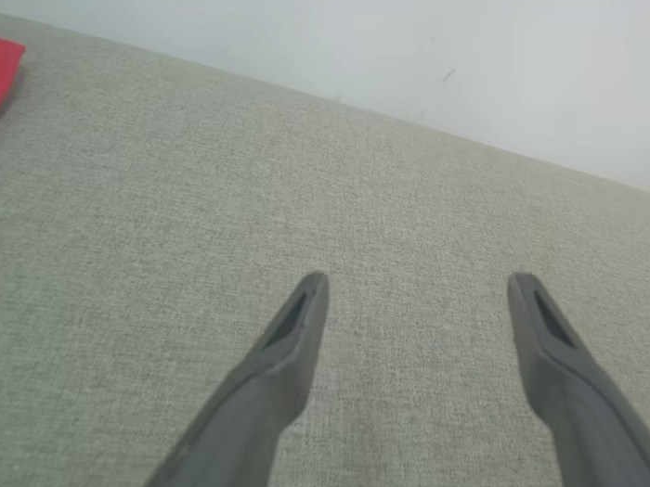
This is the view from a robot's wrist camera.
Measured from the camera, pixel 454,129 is 57.8 centimetres away.
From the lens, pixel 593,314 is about 23.1 centimetres away.
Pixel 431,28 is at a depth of 49.8 centimetres.
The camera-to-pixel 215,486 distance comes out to 6.4 centimetres.
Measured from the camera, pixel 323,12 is 49.5 centimetres away.
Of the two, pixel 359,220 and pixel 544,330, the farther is pixel 359,220.
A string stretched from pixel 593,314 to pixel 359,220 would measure 14.1 centimetres.
